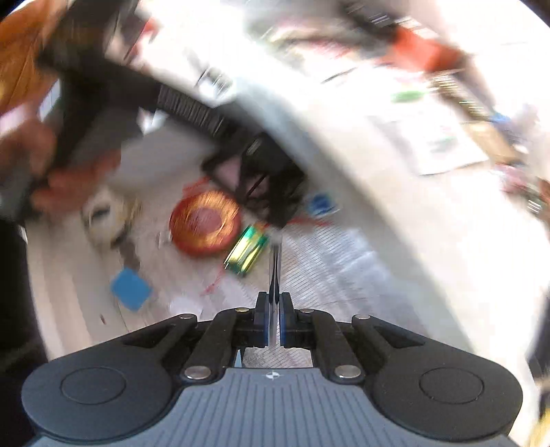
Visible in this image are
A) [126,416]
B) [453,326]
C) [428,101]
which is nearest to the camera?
[126,416]

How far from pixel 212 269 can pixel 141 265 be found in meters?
0.104

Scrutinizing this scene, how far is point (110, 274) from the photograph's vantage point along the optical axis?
1.029 feet

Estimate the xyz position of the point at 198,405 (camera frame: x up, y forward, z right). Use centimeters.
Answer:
(-3.6, 4.6, -1.7)

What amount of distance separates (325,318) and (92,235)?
0.354 meters

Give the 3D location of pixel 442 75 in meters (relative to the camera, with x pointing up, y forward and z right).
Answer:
(0.340, 0.366, 0.350)

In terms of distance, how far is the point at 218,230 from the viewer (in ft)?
1.109

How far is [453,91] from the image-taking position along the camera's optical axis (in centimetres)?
35.5

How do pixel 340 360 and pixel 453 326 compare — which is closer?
pixel 340 360

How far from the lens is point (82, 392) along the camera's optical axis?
4.0 cm

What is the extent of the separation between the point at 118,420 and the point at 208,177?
0.374 metres

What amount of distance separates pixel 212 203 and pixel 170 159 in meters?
0.096

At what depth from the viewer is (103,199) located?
0.307 m

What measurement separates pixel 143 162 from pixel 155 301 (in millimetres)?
194

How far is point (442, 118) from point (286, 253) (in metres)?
0.348

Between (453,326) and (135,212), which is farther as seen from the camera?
(135,212)

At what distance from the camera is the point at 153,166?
1.113 ft

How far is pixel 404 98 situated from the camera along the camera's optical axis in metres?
0.338

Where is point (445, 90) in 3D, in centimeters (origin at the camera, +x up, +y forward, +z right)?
(29.2, 36.0, 33.7)

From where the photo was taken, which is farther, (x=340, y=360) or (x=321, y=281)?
(x=321, y=281)

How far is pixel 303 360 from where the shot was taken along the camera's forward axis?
301mm

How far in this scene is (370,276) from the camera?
370 mm

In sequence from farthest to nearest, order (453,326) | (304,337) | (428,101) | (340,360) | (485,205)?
(428,101) > (485,205) > (453,326) > (304,337) > (340,360)
